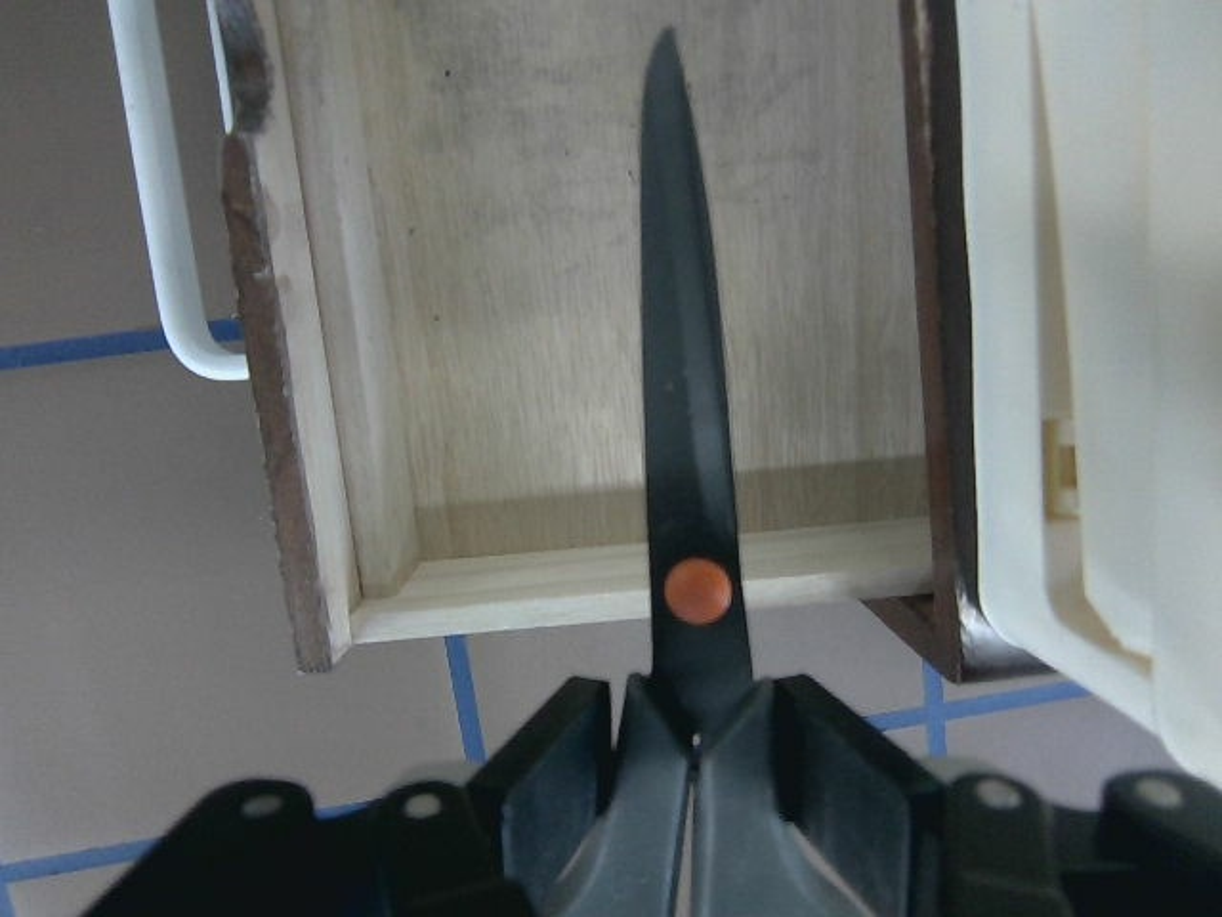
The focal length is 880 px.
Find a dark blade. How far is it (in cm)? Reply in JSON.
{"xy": [701, 663], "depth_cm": 12.9}
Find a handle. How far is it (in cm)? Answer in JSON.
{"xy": [167, 266], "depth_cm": 24.9}
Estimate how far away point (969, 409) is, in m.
0.21
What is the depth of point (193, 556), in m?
0.40
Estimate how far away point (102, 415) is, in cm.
39.0
